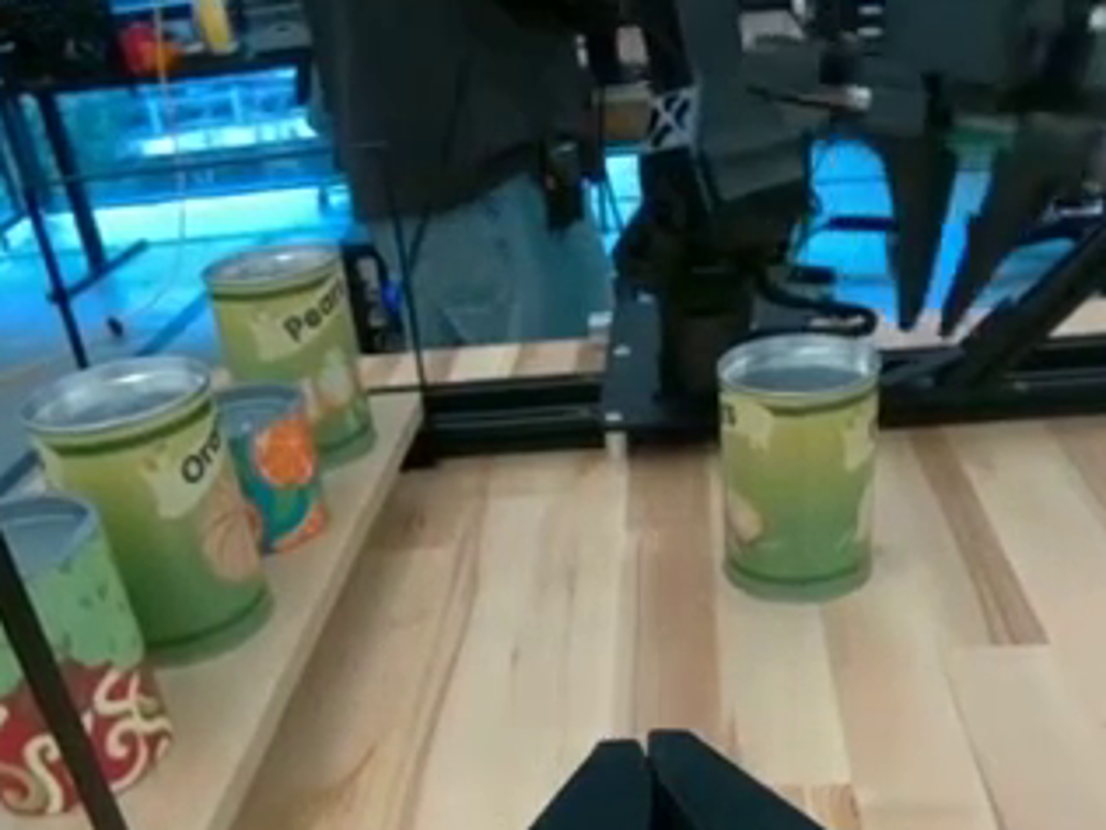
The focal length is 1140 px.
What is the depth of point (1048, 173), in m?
0.39
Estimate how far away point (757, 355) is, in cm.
49.5
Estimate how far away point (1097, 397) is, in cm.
62.5
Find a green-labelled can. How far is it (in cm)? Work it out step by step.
Position in the image: (796, 379)
Edge pixels: (798, 334), (798, 597)
Span in pixels = 597 - 334 = 263 px
Actual span: about 11.4 cm
Distance = focal length * actual span / span in pixels = 1140 * 11.4 / 263 = 49.4 cm
